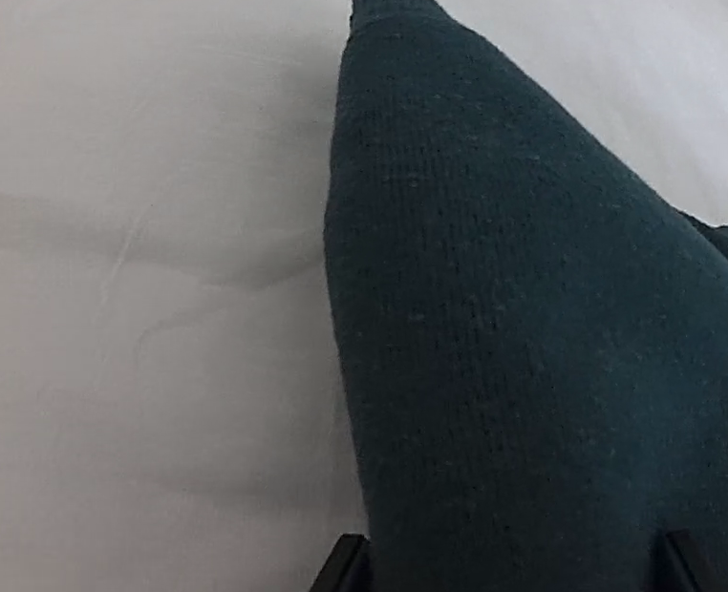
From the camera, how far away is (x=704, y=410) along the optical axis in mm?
121

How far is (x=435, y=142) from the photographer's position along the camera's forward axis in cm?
13.8

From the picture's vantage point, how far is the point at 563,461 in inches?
3.84

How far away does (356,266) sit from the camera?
126mm

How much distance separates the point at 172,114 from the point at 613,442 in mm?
175

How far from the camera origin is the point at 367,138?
0.472 ft

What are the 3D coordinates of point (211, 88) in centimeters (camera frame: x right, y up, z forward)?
(-5.9, 7.7, 20.6)

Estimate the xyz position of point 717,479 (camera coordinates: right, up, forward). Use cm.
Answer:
(8.2, -4.2, 11.6)

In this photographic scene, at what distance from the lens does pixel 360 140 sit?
145mm

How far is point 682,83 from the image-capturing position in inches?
14.39

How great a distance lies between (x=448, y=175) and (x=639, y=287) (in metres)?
0.053

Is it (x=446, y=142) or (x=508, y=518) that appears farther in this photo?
(x=446, y=142)

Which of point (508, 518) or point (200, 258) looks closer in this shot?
point (508, 518)

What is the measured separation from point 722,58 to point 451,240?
19.76 inches

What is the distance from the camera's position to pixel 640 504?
0.327ft

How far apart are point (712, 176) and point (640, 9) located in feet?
0.814

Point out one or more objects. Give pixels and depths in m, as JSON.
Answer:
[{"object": "dark green knit sweater", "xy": [558, 418], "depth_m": 0.102}, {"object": "white bed", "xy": [32, 208], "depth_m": 0.159}]

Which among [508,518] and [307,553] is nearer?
[508,518]
